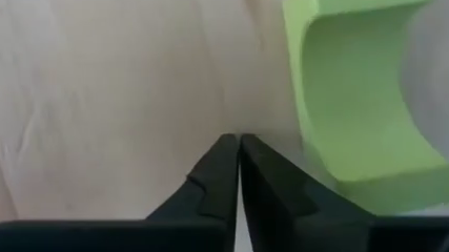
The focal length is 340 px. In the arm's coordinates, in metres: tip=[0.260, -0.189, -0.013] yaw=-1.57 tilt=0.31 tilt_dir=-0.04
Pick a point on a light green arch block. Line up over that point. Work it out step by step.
Light green arch block: pixel (364, 95)
Spot straight below the gripper: (240, 149)
Gap right in the picture: about 0.032 m
Gap up in the picture: about 0.019 m
Picture right, in the arm's axes = (cos(yaw), sin(yaw)) = (cos(-1.57), sin(-1.57)) = (0.001, -1.000)
Picture up, in the arm's axes = (-sin(yaw), cos(yaw)) = (1.000, 0.001)
Move = gap right * picture right + gap up * picture up = 0.032 * (0.001, -1.000) + 0.019 * (1.000, 0.001) = (0.019, -0.032) m
New position = tip + move = (0.260, -0.189) + (0.019, -0.032) = (0.279, -0.221) m
Length of the move = sqrt(0.019^2 + (-0.032)^2) = 0.037 m
Already lined up (within 0.02 m)? 0.037 >= 0.02, so no
